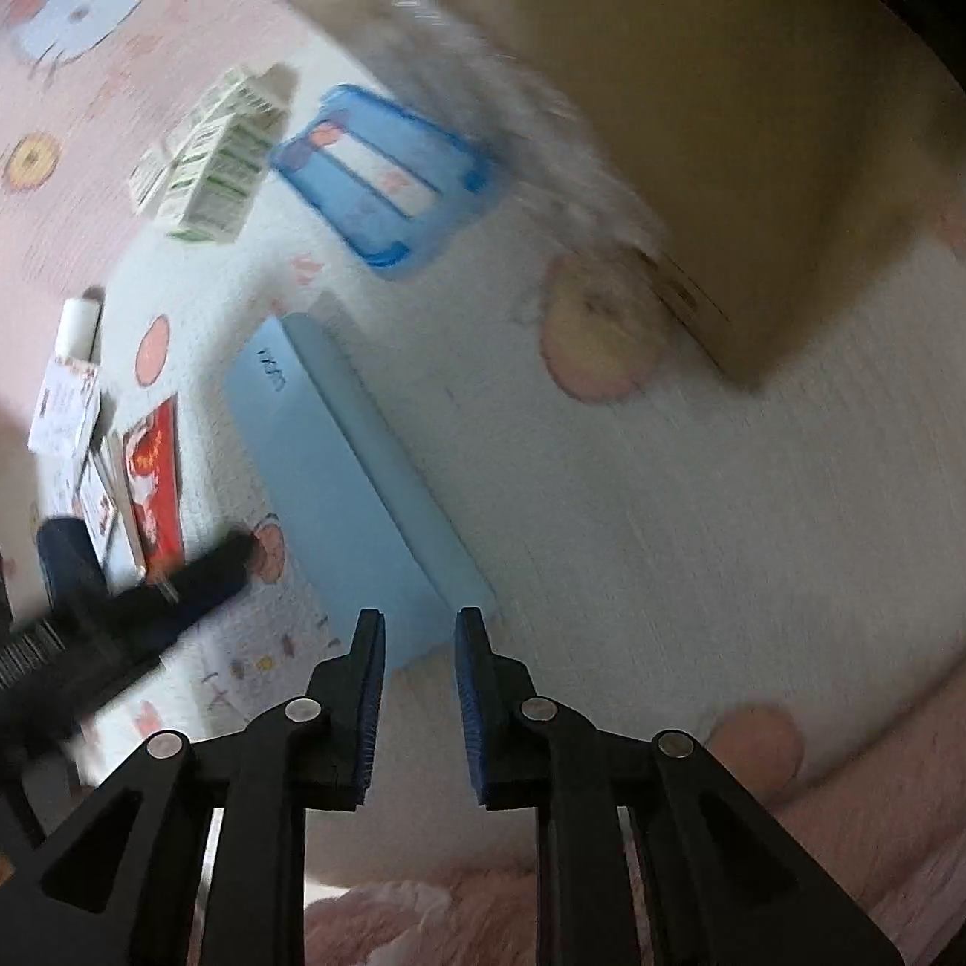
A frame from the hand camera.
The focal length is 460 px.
To fit around the light blue case located at (367, 531), the fingers should spread 6.1 cm.
In this photo, of the light blue case located at (367, 531) and the red booklet, the one closer to the camera is the light blue case.
